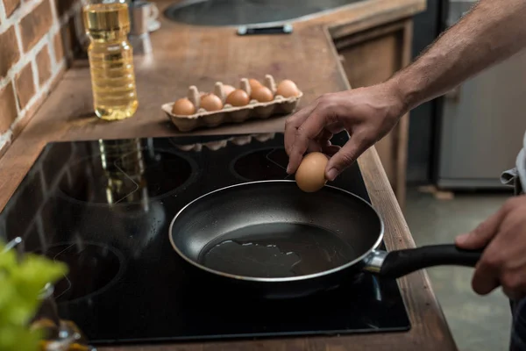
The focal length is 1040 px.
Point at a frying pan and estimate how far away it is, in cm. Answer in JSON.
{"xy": [293, 240], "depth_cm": 132.0}
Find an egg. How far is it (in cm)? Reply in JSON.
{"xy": [312, 172], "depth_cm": 135.1}
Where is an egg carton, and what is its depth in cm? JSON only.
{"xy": [231, 110], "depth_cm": 164.8}
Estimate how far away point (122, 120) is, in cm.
170.8
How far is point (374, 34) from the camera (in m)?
2.31
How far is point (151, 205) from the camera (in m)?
1.41
